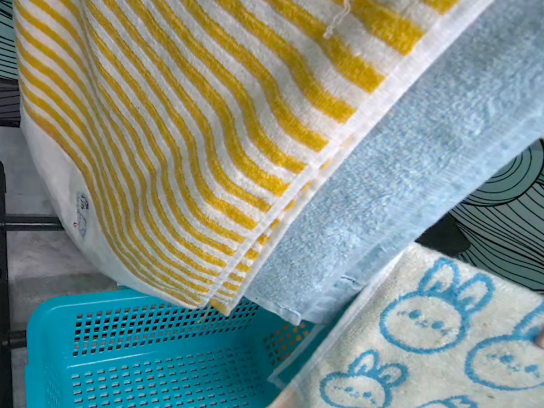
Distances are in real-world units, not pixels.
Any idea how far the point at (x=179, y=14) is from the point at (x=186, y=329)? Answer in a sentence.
Between the point at (x=179, y=14) and the point at (x=186, y=329), the distance is 378 mm.
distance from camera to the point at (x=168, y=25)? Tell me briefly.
The point at (x=168, y=25) is at a depth of 185 mm.
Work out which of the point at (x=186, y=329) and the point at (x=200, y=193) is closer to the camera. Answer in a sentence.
Measured from the camera, the closer of the point at (x=186, y=329) and the point at (x=200, y=193) is the point at (x=200, y=193).
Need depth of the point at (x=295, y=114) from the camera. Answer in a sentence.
The point at (x=295, y=114) has a depth from the camera of 165 mm.
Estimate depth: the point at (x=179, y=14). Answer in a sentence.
Measured from the camera, the point at (x=179, y=14) is 179 mm away.
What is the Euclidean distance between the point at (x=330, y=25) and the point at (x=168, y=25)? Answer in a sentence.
The Euclidean distance from the point at (x=330, y=25) to the point at (x=168, y=25) measures 80 mm.
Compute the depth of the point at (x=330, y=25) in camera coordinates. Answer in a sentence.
The point at (x=330, y=25) has a depth from the camera of 153 mm.
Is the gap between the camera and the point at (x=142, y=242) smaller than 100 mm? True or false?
false
